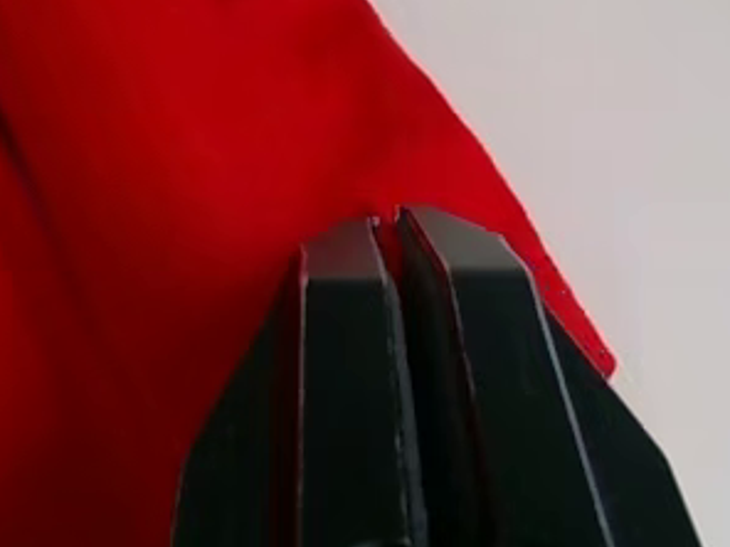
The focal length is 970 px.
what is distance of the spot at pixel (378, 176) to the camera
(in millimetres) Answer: around 113 millimetres
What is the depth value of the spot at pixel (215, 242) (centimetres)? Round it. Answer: around 10 centimetres
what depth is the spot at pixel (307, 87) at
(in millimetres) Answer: around 122 millimetres
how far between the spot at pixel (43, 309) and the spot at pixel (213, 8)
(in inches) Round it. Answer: around 2 inches
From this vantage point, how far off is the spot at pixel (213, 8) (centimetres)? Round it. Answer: around 13 centimetres
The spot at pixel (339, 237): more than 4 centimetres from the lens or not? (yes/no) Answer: yes
